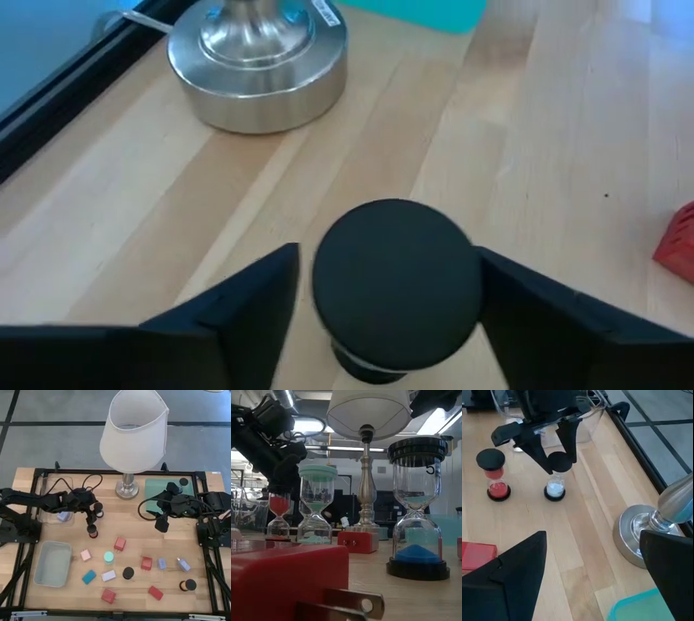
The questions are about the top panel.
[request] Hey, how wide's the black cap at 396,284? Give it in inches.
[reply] Just about 1.8 inches.
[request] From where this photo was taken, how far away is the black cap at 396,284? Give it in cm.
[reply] Depth: 9.0 centimeters.
